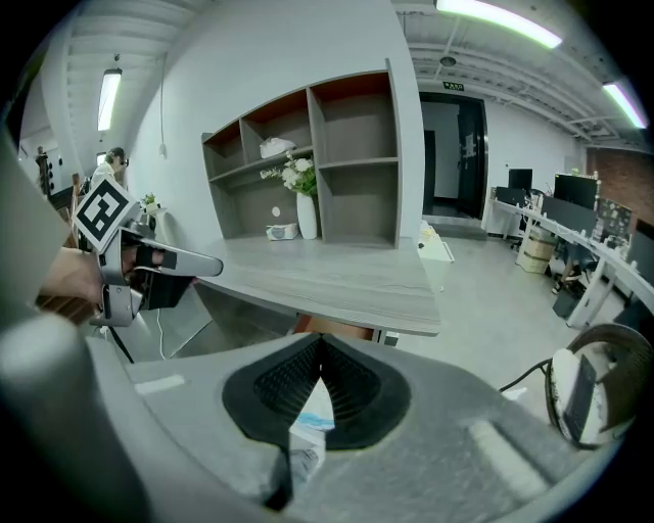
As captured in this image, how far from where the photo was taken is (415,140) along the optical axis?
1.293 ft

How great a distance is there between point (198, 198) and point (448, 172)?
15.225 feet

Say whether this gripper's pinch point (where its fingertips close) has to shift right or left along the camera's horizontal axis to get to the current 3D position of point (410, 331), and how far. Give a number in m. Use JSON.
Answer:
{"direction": "right", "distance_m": 0.140}

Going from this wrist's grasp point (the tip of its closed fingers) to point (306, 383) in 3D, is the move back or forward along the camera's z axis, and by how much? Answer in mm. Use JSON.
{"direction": "back", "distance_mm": 18}

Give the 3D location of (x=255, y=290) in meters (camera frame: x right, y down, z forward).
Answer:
(-0.163, 0.073, 0.345)

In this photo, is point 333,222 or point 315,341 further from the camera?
point 333,222

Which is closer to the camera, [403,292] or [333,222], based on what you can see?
[403,292]

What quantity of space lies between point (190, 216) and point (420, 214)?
1605mm

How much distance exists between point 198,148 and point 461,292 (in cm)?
238.5

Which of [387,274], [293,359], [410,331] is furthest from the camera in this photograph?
[387,274]

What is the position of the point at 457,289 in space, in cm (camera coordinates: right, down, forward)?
(126.5, 28.3, 120.1)

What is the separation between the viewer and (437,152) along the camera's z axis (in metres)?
2.754

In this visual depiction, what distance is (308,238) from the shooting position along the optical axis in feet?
2.078

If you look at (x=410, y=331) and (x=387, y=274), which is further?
(x=387, y=274)

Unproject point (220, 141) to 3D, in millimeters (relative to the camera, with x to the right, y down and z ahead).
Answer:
(-532, -604, 582)

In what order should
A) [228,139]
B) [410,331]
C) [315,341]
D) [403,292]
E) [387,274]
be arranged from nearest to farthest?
[315,341]
[410,331]
[403,292]
[387,274]
[228,139]

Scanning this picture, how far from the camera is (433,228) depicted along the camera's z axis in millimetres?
2630

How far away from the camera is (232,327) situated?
85.0 centimetres

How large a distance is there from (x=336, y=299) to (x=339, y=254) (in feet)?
0.659

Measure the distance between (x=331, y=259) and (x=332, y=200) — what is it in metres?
0.268

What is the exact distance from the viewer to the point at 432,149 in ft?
9.442

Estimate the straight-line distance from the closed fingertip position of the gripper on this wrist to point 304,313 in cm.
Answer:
18.3

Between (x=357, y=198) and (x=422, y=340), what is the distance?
3.145 ft

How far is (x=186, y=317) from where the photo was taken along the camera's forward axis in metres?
0.814

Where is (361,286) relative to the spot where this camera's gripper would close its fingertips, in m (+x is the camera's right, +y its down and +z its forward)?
(0.085, 0.004, 0.216)

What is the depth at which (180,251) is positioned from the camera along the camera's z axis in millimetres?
137

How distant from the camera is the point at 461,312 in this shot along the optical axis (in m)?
0.973
